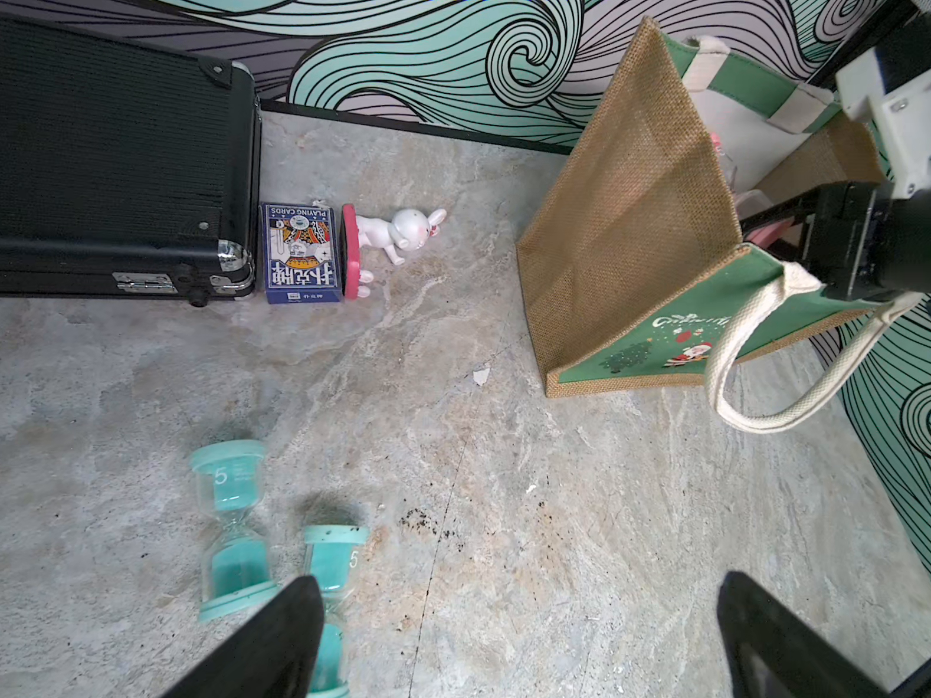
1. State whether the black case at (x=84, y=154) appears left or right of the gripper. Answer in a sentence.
With respect to the fingers, the black case at (x=84, y=154) is located on the left.
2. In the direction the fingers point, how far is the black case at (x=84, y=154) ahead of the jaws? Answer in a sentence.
The along-axis distance from the fingertips to the black case at (x=84, y=154) works out to 0.251 metres.
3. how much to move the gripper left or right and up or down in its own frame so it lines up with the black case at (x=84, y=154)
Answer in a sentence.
Aligning the claw with the black case at (x=84, y=154) in the gripper's own frame takes 0.308 metres to the left and 0.085 metres up.
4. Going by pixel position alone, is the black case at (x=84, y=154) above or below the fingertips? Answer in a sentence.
The black case at (x=84, y=154) appears above the fingertips in the frame.
